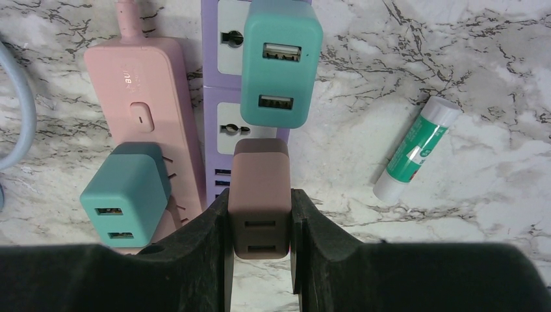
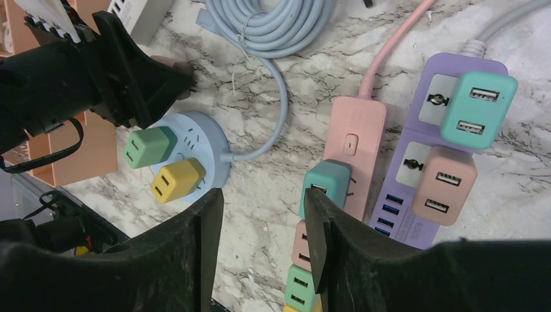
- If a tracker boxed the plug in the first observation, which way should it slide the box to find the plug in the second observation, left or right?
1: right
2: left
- 1
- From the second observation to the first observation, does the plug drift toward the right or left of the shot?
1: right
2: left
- 2
